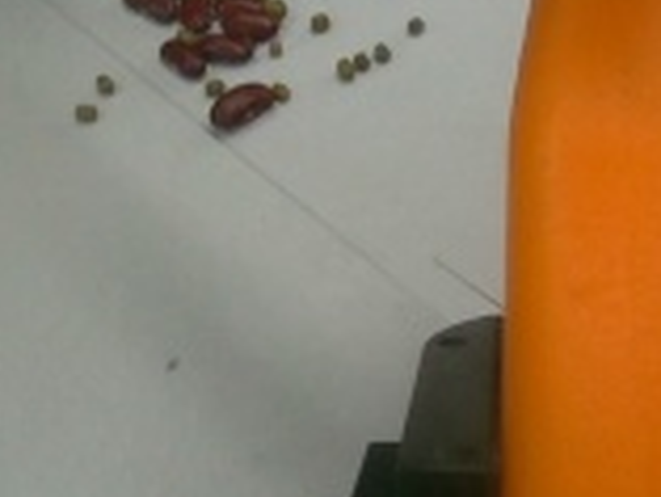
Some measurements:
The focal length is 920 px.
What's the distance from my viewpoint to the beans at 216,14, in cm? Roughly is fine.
Approximately 26 centimeters

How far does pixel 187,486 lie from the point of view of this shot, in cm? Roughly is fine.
Approximately 19 centimeters

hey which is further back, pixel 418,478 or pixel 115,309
Pixel 115,309

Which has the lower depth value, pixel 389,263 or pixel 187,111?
Pixel 389,263

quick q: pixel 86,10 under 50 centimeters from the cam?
Yes

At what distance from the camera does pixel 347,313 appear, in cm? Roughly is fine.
Approximately 21 centimeters

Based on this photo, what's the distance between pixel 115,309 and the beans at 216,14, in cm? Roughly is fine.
Approximately 9 centimeters

